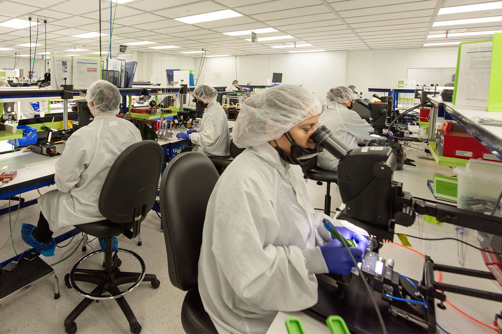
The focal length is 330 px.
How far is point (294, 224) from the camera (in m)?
1.165
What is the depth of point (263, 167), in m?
1.143
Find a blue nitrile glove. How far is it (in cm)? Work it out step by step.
Location: (339, 257)
Edges: (321, 251), (360, 261)
Size in the image = √((360 − 321)² + (261 − 251)²) = 40 px
True size ≈ 12.7 cm
Depth = focal length × true size ÷ size in the image = 330 × 12.7 ÷ 40 = 104.8 cm
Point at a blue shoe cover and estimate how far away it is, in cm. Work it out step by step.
Location: (36, 244)
Edges: (21, 228), (53, 255)
Size in the image = √((53 − 21)² + (255 − 228)²) = 42 px
True size ≈ 25.3 cm
Depth = focal length × true size ÷ size in the image = 330 × 25.3 ÷ 42 = 198.8 cm
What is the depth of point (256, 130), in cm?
117.9
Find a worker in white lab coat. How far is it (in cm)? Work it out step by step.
Location: (83, 168)
Edges: (42, 254), (118, 89)
Size in the image = √((118 − 42)² + (254 − 89)²) = 182 px
True size ≈ 100.7 cm
Depth = focal length × true size ÷ size in the image = 330 × 100.7 ÷ 182 = 182.6 cm
